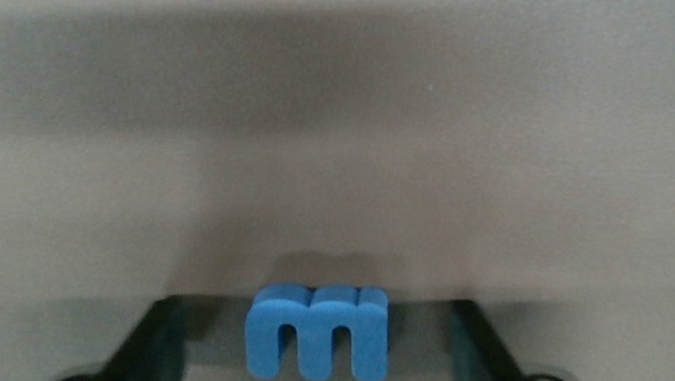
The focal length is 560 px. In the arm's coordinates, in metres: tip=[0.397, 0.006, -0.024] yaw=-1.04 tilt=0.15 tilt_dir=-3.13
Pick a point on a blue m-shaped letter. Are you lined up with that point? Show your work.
Blue m-shaped letter: pixel (314, 313)
Spot straight below the gripper: (317, 316)
Offset right in the image ≈ 0.003 m
Offset up in the image ≈ 0.019 m
Image right, in the arm's axes = (cos(yaw), sin(yaw)) = (cos(-1.04), sin(-1.04)) = (0.506, -0.862)
Image up, in the arm's axes = (-sin(yaw), cos(yaw)) = (0.862, 0.506)
Move = offset right * image right + offset up * image up = 0.003 * (0.506, -0.862) + 0.019 * (0.862, 0.506) = (0.018, 0.007) m
Target = tip + move = (0.397, 0.006) + (0.018, 0.007) = (0.415, 0.013) m
Distance to move = sqrt(0.018^2 + 0.007^2) = 0.019 m
Lined up (within 0.02 m)? 0.019 < 0.02, so yes
